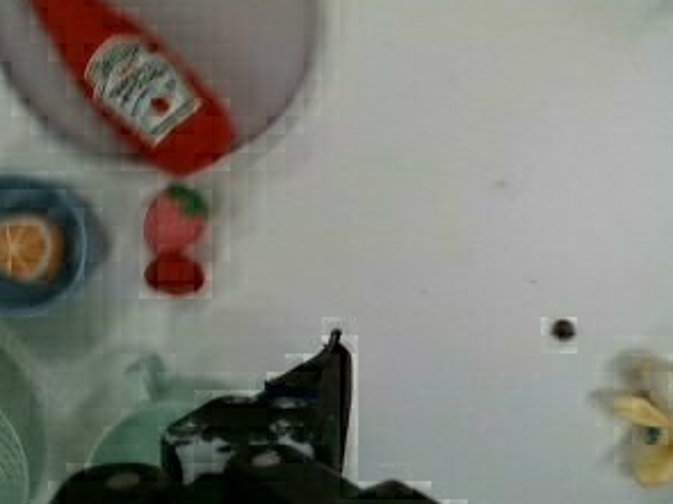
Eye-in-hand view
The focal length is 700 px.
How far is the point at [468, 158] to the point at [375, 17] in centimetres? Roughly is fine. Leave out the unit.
13
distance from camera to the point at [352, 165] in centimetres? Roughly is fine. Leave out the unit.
54
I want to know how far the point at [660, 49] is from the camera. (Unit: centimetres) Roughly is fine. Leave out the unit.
52
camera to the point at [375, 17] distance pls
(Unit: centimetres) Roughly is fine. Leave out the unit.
54
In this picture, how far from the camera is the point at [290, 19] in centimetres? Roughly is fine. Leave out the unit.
51
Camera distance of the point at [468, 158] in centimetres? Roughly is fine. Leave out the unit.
53
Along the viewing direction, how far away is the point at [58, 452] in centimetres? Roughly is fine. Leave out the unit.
56
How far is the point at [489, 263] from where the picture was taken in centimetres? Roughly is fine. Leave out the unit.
53
